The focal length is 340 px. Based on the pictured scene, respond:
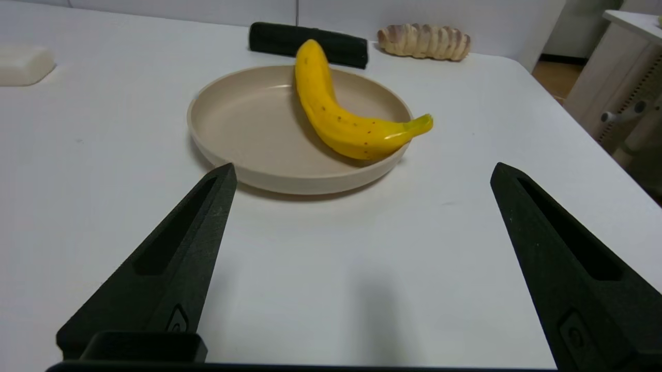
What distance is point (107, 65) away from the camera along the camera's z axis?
427 mm

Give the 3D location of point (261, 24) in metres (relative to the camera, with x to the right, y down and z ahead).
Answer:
(-0.109, -0.254, 0.511)

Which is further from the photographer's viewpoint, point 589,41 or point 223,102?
point 589,41

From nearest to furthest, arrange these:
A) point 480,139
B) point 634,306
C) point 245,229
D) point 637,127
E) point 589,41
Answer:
1. point 634,306
2. point 245,229
3. point 480,139
4. point 637,127
5. point 589,41

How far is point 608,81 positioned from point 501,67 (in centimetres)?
120.4

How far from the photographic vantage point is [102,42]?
19.10 inches

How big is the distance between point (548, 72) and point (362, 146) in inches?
127.85

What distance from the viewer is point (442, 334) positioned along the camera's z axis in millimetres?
199

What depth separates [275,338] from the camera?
0.616 ft

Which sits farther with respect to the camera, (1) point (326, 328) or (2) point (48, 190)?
(2) point (48, 190)

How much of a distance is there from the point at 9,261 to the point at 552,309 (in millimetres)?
284

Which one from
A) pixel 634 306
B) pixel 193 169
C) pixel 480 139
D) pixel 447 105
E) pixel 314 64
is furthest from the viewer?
pixel 447 105

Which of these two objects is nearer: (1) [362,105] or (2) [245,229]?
(2) [245,229]

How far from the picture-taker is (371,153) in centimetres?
28.1

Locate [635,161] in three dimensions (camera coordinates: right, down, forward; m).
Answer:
(1.033, -0.097, 1.141)

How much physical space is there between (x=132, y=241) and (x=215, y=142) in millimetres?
117

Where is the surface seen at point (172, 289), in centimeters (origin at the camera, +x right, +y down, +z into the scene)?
(-3.7, 2.3, 7.7)

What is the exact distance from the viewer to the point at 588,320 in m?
0.075

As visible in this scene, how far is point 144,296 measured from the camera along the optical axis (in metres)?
0.072

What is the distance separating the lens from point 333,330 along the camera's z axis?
0.637 feet

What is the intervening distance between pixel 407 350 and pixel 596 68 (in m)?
1.852

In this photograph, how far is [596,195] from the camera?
12.76 inches

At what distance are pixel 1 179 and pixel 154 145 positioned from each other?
0.109 m
